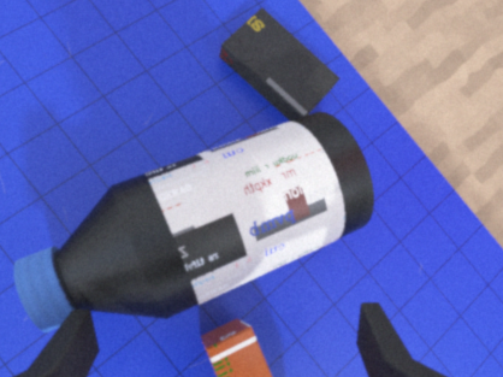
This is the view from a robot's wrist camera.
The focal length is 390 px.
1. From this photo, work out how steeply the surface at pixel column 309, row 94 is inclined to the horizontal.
roughly 0°
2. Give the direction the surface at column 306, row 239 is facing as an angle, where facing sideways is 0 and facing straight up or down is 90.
roughly 38°
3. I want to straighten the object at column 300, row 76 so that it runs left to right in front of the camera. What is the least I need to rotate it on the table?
roughly 41°
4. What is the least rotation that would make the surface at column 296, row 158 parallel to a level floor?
roughly 15°
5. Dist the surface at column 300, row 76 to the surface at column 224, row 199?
roughly 10.2 cm
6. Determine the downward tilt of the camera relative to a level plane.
roughly 72°
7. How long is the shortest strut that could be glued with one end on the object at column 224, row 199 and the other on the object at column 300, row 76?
roughly 1.0 cm
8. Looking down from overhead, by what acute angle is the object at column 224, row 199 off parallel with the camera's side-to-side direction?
roughly 24°
